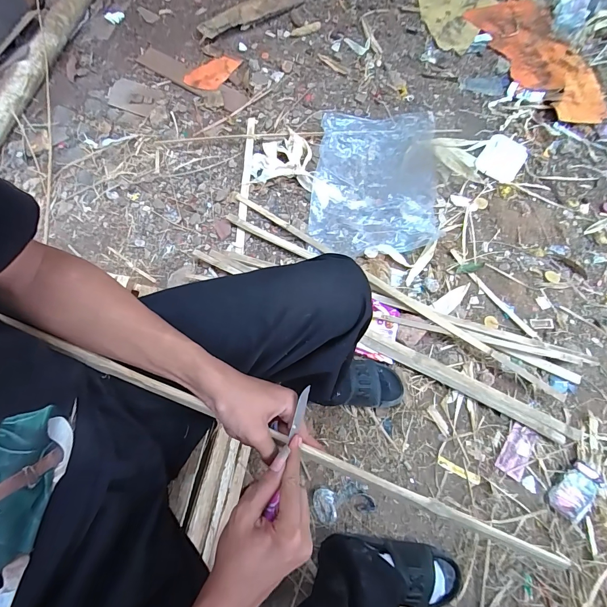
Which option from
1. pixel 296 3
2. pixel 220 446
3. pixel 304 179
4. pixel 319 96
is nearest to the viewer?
pixel 220 446

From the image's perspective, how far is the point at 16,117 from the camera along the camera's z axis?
1.10 meters

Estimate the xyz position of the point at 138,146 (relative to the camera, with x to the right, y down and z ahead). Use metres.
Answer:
(-0.547, -0.521, 1.112)

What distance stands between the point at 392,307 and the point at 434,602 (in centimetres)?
59.0

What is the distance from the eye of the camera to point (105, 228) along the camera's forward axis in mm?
1003

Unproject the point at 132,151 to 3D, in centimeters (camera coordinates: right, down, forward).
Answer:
(-56.6, -50.3, 111.0)

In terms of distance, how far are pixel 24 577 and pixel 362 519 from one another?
616 millimetres

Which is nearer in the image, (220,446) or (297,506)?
(297,506)

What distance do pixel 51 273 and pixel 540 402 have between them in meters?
0.96

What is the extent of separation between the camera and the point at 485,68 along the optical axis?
46.20 inches

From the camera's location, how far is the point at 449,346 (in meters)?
0.84

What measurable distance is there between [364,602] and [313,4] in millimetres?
1812

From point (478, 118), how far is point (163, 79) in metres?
1.11

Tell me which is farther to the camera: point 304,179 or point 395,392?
point 304,179

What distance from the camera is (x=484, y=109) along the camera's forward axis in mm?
1123

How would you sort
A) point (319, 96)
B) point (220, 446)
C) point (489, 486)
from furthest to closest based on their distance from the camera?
1. point (319, 96)
2. point (489, 486)
3. point (220, 446)

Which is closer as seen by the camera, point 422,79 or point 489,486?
point 489,486

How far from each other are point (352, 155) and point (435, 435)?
0.83 metres

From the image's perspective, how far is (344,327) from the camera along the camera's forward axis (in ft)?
1.24

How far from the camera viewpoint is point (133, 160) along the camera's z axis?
109.5 centimetres

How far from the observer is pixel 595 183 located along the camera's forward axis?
1.00 metres

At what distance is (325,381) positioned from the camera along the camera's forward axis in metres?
0.44

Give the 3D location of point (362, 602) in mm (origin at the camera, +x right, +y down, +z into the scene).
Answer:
(86, 436, 489)
